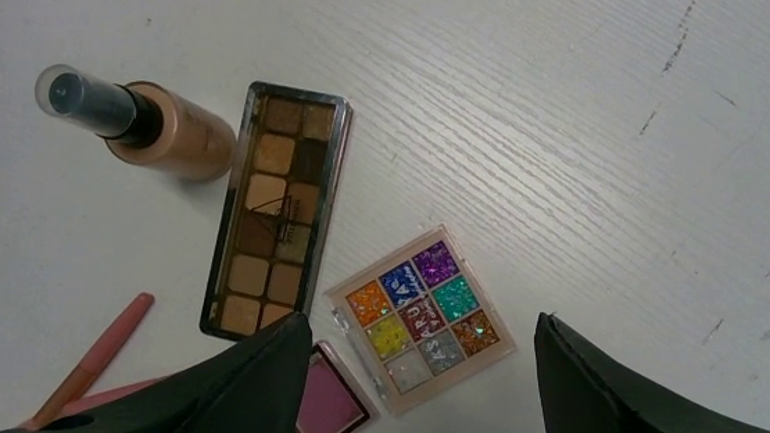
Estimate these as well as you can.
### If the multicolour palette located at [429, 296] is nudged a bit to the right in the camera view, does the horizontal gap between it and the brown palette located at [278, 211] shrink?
no

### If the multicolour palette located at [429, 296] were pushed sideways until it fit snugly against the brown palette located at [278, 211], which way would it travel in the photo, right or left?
left

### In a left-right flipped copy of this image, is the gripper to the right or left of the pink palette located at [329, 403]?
left

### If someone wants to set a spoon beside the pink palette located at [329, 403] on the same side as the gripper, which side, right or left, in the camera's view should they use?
right

